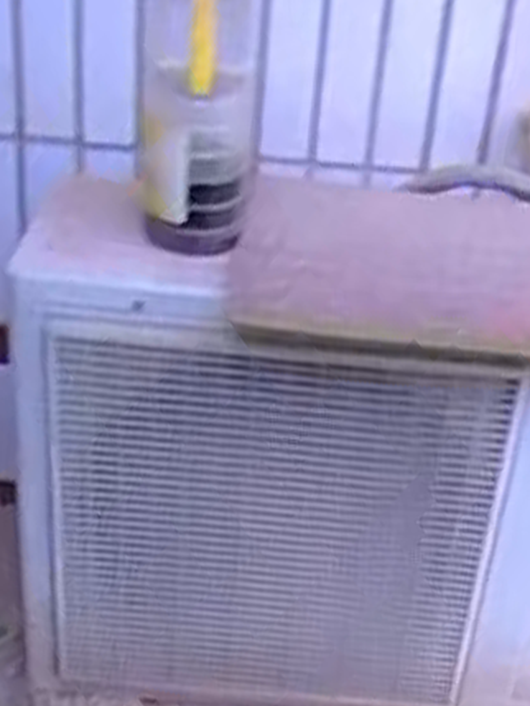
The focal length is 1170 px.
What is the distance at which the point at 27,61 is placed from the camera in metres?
1.405

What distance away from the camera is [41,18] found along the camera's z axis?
52.93 inches

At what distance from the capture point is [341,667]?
1308mm

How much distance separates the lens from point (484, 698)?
1324 millimetres

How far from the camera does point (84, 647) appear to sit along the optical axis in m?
1.306

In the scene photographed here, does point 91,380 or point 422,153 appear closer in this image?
point 91,380

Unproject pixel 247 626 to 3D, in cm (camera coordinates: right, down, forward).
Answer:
(-2.0, 30.2, 127.9)

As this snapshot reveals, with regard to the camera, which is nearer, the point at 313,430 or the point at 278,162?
the point at 313,430

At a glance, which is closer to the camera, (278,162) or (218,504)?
(218,504)

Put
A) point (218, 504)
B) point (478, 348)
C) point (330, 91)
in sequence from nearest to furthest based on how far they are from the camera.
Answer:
point (478, 348), point (218, 504), point (330, 91)

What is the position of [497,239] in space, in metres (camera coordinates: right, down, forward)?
(0.248, -0.120, 1.264)

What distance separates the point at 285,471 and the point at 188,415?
119mm

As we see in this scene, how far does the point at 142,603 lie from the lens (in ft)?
4.156

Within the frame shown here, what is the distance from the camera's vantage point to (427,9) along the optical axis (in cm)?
137.7

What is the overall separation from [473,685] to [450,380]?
41.1cm

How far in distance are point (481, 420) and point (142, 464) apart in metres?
0.338

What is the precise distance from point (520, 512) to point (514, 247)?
0.278 meters

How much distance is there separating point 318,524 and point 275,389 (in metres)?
0.180

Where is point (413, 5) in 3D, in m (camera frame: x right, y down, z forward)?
(0.169, -0.389, 1.375)

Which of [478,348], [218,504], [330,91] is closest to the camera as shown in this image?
[478,348]

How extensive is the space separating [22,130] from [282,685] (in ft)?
2.329

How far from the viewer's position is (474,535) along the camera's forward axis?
120.8 cm

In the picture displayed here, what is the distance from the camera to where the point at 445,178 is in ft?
4.635
